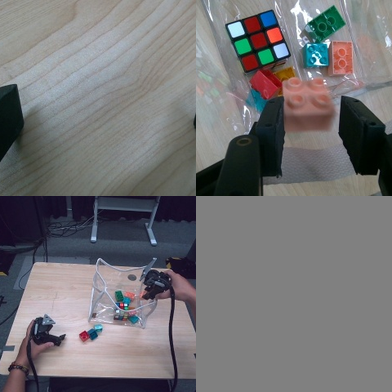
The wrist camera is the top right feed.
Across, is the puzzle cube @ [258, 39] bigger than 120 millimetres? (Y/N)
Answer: N
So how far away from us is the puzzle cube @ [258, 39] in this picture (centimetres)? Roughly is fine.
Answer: Looks like 20 centimetres.
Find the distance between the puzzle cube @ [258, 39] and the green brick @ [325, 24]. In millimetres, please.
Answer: Approximately 103 millimetres.
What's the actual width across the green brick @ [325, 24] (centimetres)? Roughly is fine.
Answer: About 3 centimetres, judging by the image.
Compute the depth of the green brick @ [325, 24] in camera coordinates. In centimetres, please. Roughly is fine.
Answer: The green brick @ [325, 24] sits about 25 centimetres away.
